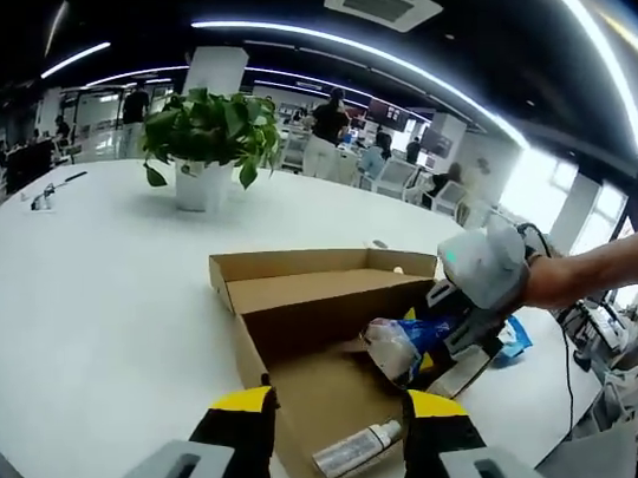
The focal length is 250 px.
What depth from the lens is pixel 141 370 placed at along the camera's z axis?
0.192 meters

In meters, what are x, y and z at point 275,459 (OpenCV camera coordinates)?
(-0.045, 0.192, 0.154)

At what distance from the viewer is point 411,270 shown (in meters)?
0.393

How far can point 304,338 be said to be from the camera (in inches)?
10.27

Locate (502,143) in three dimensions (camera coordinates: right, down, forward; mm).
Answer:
(3908, -2314, 4093)

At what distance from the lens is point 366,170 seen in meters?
2.747

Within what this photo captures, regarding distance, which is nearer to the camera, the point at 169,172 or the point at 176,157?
the point at 176,157

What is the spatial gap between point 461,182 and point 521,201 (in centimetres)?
226.0

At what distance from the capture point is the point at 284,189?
854 millimetres

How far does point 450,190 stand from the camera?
8.993ft

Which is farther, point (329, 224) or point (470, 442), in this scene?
point (329, 224)

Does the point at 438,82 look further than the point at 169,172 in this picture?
Yes

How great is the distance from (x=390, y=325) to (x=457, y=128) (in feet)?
20.324

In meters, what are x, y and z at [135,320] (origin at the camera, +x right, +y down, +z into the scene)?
(-0.242, 0.092, 0.245)

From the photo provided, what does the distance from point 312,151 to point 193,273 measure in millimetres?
2667

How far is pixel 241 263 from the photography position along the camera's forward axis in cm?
34.9

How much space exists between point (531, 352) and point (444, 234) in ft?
2.050

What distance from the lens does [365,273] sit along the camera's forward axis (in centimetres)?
40.7

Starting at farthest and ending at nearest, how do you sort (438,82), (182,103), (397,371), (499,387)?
(438,82) > (182,103) > (499,387) > (397,371)

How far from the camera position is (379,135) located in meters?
2.685

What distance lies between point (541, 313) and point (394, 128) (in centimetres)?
300.2

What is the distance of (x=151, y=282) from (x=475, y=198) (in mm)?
3807

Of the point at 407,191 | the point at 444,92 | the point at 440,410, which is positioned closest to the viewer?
the point at 440,410
